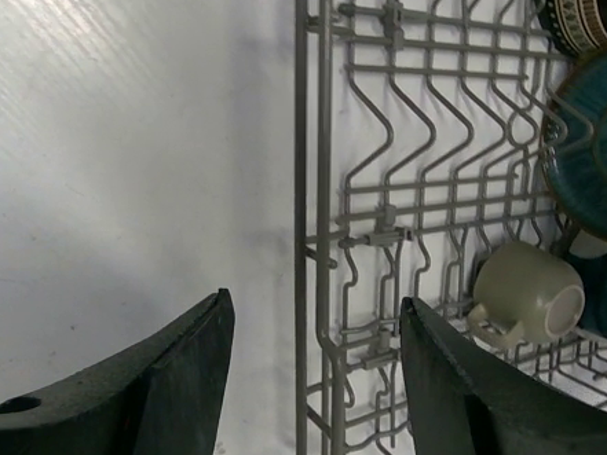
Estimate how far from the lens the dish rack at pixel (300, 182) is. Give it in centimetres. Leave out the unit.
30.9
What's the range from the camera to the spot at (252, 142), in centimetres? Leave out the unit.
29.2
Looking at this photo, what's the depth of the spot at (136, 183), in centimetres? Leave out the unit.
26.9
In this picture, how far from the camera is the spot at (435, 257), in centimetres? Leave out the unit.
36.9
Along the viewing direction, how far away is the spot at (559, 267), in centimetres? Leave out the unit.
35.4
